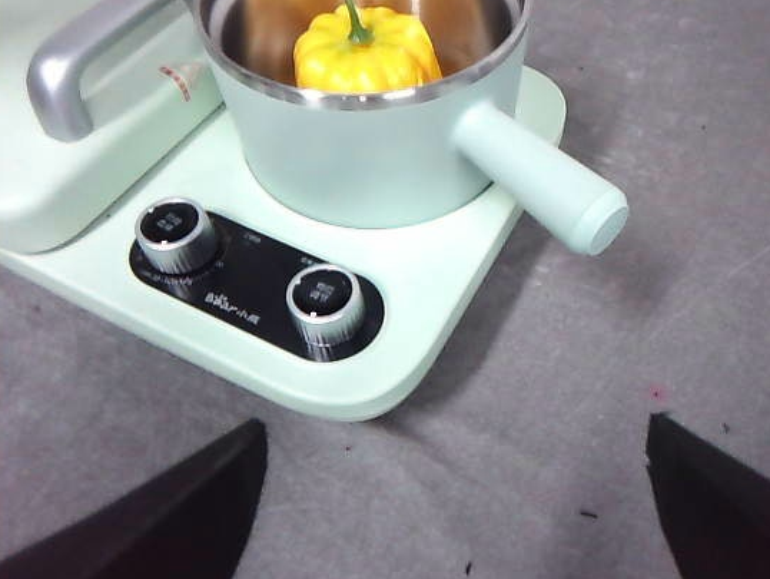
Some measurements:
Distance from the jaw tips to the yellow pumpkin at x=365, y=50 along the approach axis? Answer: I'd say 10.0 inches.
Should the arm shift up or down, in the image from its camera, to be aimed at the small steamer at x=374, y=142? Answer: Up in the wrist-cam view.
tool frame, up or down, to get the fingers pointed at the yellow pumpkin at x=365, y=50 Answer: You'd move up.
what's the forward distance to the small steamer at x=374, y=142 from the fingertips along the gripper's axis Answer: 7.1 inches in the pointing direction.
